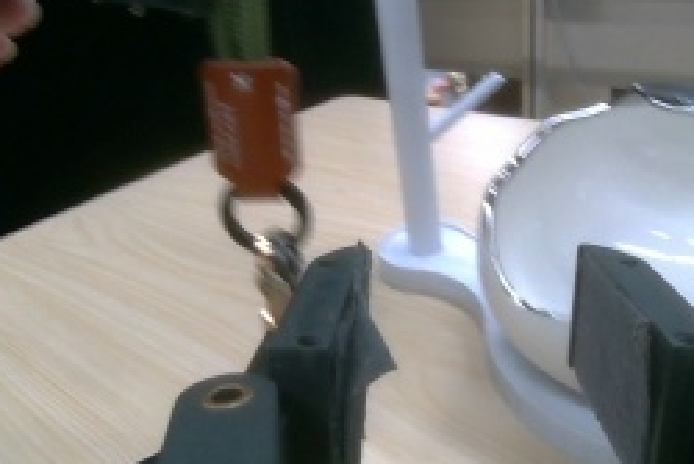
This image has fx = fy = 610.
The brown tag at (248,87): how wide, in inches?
0.9 in.

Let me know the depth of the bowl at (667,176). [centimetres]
26.8 cm.

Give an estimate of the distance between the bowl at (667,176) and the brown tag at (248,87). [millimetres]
191 mm.

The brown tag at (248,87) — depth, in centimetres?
15.6 cm.

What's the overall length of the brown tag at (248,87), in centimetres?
3.5 cm.

